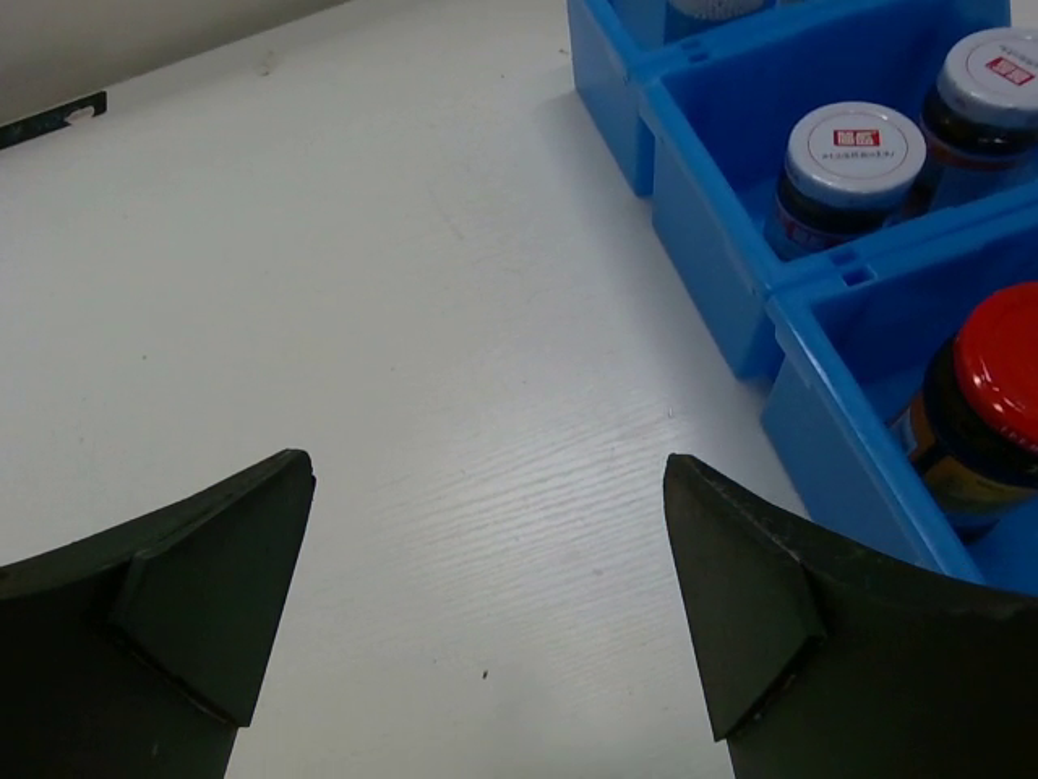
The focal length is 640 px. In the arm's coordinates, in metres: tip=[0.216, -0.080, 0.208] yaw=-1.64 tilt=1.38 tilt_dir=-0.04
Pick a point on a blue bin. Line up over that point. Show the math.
Blue bin: at (860, 344)
Going straight down, the gripper lands at: (544, 614)
Offset right in the picture: about 0.159 m
Offset up in the picture: about 0.112 m
Picture right, in the arm's axes = (cos(yaw), sin(yaw)) = (cos(-1.64), sin(-1.64)) = (-0.069, -0.998)
Picture up, in the arm's axes = (-sin(yaw), cos(yaw)) = (0.998, -0.069)
Move = offset right * picture right + offset up * picture up = 0.159 * (-0.069, -0.998) + 0.112 * (0.998, -0.069) = (0.101, -0.166) m
Target = tip + move = (0.216, -0.080) + (0.101, -0.166) = (0.317, -0.246) m
Distance to move = sqrt(0.101^2 + (-0.166)^2) = 0.194 m
Lined up to begin with (within 0.02 m)? 0.194 >= 0.02, so no
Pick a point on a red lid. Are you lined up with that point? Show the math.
Red lid: at (996, 344)
Going straight down, the gripper lands at: (544, 614)
Offset right in the picture: about 0.161 m
Offset up in the picture: about 0.059 m
Picture right, in the arm's axes = (cos(yaw), sin(yaw)) = (cos(-1.64), sin(-1.64)) = (-0.069, -0.998)
Picture up, in the arm's axes = (-sin(yaw), cos(yaw)) = (0.998, -0.069)
Move = offset right * picture right + offset up * picture up = 0.161 * (-0.069, -0.998) + 0.059 * (0.998, -0.069) = (0.048, -0.165) m
Target = tip + move = (0.216, -0.080) + (0.048, -0.165) = (0.264, -0.245) m
Distance to move = sqrt(0.048^2 + (-0.165)^2) = 0.172 m
Lined up (within 0.02 m)? 0.172 >= 0.02, so no
